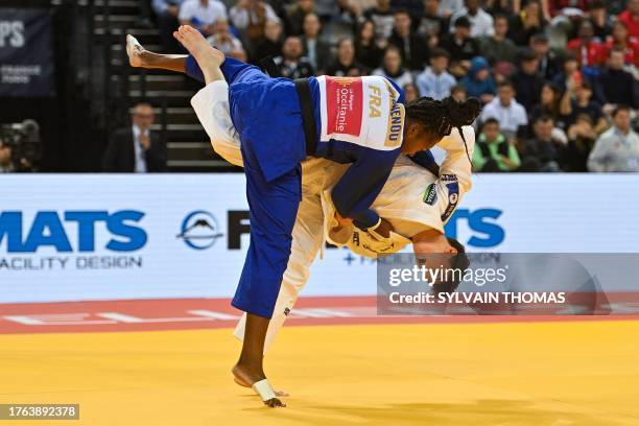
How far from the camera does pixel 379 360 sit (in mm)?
6238

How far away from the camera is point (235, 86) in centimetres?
514

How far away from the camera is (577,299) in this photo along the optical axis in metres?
9.22

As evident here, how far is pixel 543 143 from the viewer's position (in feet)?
39.6

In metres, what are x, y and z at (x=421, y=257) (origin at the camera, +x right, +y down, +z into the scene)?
(0.50, 0.22, 5.82)

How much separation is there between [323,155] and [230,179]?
441 centimetres

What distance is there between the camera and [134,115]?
1120cm

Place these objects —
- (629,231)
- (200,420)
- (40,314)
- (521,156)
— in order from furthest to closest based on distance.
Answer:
(521,156), (629,231), (40,314), (200,420)

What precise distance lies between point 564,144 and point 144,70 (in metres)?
4.50

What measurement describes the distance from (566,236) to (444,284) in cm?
397

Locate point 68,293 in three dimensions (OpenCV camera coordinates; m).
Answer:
(-1.91, 0.61, 8.94)

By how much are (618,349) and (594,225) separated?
3.46 metres

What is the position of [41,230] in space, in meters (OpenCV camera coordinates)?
(-2.10, 0.13, 8.91)

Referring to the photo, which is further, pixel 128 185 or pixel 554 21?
pixel 554 21

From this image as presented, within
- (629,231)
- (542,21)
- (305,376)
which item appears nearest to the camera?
(305,376)

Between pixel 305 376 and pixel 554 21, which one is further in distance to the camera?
pixel 554 21

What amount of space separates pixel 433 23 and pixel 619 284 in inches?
216

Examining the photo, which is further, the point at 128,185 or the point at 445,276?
the point at 128,185

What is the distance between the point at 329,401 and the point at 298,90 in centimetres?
133

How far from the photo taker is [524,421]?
4.50 metres

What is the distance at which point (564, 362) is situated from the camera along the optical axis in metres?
6.12

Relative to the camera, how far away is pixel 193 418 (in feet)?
14.8

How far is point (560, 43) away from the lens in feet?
47.9
